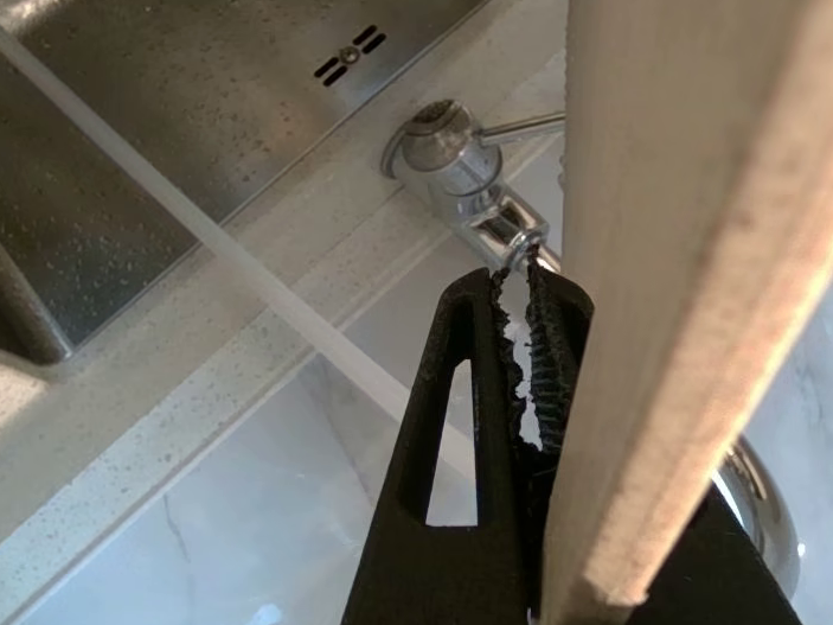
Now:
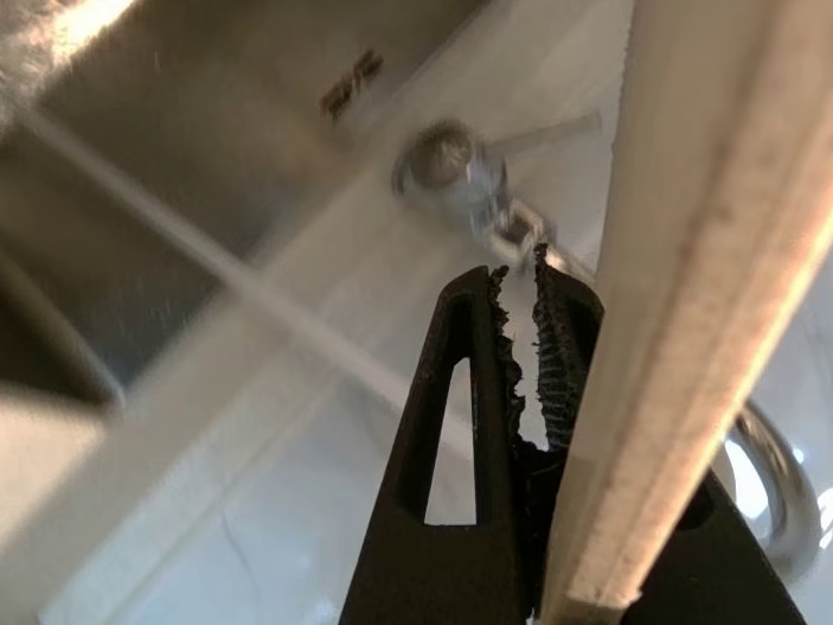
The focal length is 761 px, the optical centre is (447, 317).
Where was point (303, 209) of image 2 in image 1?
[285, 178]
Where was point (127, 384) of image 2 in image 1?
[76, 342]
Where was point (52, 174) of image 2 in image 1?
[22, 115]
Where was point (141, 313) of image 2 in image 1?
[100, 269]
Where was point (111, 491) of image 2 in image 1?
[47, 458]
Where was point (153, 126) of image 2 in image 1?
[136, 75]
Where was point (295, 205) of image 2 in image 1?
[277, 173]
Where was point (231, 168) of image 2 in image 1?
[213, 128]
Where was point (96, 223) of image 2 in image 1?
[63, 170]
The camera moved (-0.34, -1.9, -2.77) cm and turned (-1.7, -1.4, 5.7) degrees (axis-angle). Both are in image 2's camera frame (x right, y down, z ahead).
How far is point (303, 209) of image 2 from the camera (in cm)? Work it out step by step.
Same point in image 1: (285, 178)
Lens distortion: small
Without the rotation = (285, 178) rotated by (1.7, 1.4, -5.7) degrees = (289, 171)
Shift in y = 171 - 209 = -38 px
Pixels from centre = 171 - 317 = -146 px
Depth = (focal length * move down - pixels from centre * move ahead) / shift = (761 * (-1.9) - (-146) * (-2.77)) / (-38) = (-1445.9 - 404.42) / (-38) = -1850.32 / (-38) = 48.7 cm
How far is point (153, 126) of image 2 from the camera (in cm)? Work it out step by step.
Same point in image 1: (136, 75)
Lens distortion: small
Without the rotation = (136, 75) rotated by (1.7, 1.4, -5.7) degrees = (131, 84)
Shift in y = 84 - 126 = -42 px
Pixels from centre = 84 - 317 = -233 px
Depth = (focal length * move down - pixels from centre * move ahead) / shift = (761 * (-1.9) - (-233) * (-2.77)) / (-42) = (-1445.9 - 645.41) / (-42) = -2091.31 / (-42) = 49.8 cm
